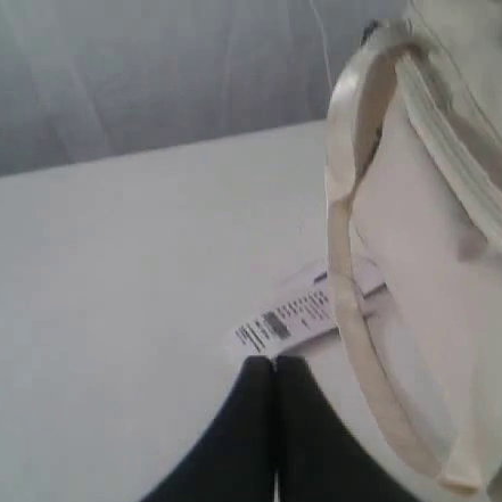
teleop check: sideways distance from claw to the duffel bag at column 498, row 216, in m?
right: 0.087 metres
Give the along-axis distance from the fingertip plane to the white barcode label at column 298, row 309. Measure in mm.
about 250 millimetres
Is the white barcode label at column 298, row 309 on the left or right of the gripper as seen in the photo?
right
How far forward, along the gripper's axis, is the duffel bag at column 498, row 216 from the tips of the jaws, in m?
about 0.106 metres
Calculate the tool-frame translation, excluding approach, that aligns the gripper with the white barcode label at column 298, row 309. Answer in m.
right: 0.021 metres, down: 0.105 metres
